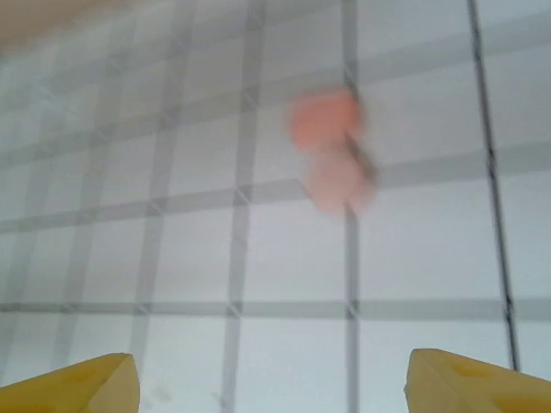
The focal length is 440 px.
> Is the peach case @ column 340, row 181 positioned to the left or right of the gripper in this frame?
right
> how far sideways is the coral case @ column 323, row 120 from the tool tip
Maybe 1.9 in right.
> From the fingertips, how far forward (along the gripper axis) is the peach case @ column 340, row 181?
That'd be 10.3 in.
